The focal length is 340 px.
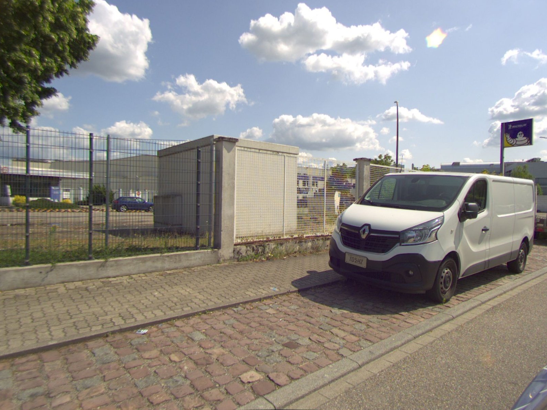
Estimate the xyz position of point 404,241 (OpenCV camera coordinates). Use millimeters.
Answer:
(1840, 496, 4713)

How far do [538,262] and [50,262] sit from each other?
33.9 ft

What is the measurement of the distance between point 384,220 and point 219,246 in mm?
3248

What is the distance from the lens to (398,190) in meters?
7.05

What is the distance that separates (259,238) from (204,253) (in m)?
2.14

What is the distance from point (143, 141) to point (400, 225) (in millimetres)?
4829

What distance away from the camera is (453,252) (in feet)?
16.9

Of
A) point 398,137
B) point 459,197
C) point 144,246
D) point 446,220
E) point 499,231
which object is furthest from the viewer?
point 398,137

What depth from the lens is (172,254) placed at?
602cm

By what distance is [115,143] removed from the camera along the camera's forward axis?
6.41 meters

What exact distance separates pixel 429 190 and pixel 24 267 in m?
6.80

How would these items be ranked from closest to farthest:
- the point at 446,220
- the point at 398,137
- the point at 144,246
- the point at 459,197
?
the point at 446,220 → the point at 459,197 → the point at 144,246 → the point at 398,137

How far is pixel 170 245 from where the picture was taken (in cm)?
737

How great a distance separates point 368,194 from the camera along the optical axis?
20.6 feet

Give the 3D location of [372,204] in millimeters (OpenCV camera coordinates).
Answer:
(1682, -2, 5703)

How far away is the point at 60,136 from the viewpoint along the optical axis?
5.08 metres

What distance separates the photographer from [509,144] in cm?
2031

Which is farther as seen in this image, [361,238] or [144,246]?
[144,246]

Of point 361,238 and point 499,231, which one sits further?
point 499,231

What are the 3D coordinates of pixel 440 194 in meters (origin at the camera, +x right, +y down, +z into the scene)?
(3.24, -0.19, 6.48)

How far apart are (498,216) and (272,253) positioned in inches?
171

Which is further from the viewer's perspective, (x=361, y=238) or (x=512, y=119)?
(x=512, y=119)

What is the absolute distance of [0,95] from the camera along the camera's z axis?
761cm
